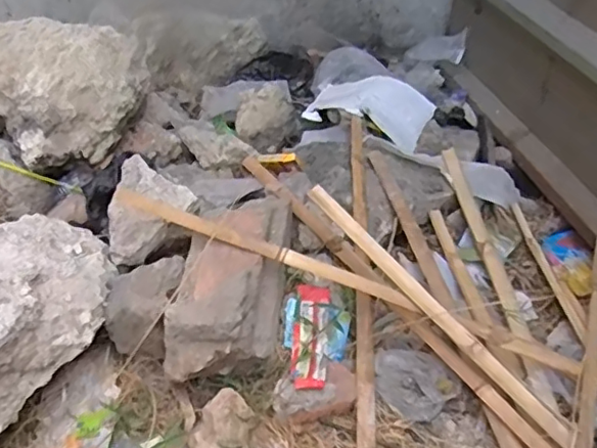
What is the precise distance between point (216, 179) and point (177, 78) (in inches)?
16.38

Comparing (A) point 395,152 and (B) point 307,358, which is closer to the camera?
(B) point 307,358

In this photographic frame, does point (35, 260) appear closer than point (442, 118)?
Yes

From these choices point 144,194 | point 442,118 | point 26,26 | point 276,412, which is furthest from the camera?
point 442,118

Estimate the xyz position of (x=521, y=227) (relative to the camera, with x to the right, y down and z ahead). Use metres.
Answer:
(0.427, 0.007, 1.184)

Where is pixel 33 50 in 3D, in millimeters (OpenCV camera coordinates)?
(-518, -339, 1165)

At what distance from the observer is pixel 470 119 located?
1.392 m

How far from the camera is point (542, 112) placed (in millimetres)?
1310

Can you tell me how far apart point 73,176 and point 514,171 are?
893 mm

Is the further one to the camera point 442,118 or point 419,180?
point 442,118

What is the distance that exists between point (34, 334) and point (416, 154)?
0.828 meters

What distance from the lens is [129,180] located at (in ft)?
3.495

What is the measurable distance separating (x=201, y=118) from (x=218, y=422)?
0.764 m

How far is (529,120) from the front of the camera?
1.337 m

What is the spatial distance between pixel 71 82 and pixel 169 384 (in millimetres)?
593

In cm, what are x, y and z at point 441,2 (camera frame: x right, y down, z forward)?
(36.0, -56.0, 155.6)

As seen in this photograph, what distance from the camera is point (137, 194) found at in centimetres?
102.8

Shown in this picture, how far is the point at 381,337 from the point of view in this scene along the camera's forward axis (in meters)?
1.011

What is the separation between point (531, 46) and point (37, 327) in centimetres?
115.6

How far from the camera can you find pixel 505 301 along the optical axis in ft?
3.412

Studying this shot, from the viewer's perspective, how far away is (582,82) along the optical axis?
4.046 ft

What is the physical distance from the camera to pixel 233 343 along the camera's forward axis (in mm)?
853

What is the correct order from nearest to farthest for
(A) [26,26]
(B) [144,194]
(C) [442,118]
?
(B) [144,194]
(A) [26,26]
(C) [442,118]
